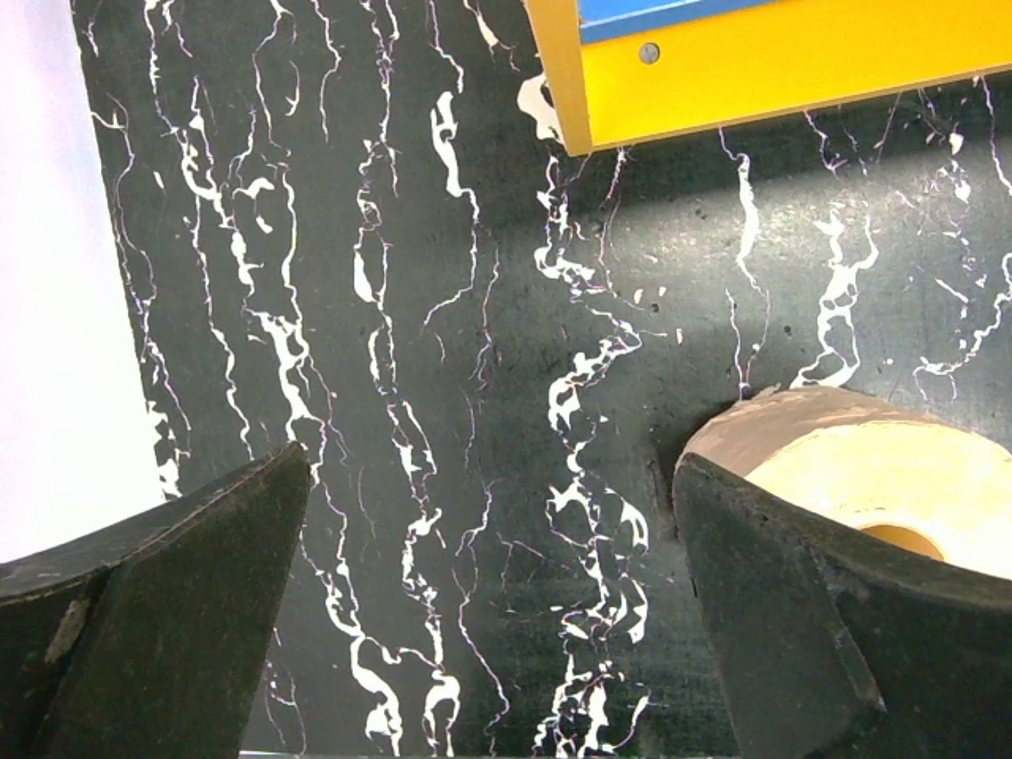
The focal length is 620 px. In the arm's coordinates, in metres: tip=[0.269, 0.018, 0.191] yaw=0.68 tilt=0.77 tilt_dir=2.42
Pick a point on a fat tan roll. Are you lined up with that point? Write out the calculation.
Fat tan roll: at (897, 475)
Going straight down, the gripper lands at: (547, 380)
Offset right in the image ~ 0.123 m
Offset up in the image ~ -0.017 m
Image right, in the arm's axes = (cos(yaw), sin(yaw)) = (cos(0.68), sin(0.68)) = (0.778, 0.629)
Image up, in the arm's axes = (-sin(yaw), cos(yaw)) = (-0.629, 0.778)
Move = offset right * image right + offset up * image up = 0.123 * (0.778, 0.629) + (-0.017) * (-0.629, 0.778) = (0.106, 0.064) m
Target = tip + move = (0.269, 0.018) + (0.106, 0.064) = (0.375, 0.082) m
Length of the move = sqrt(0.106**2 + 0.064**2) = 0.124 m
Lined up (within 0.02 m)? 0.124 >= 0.02, so no
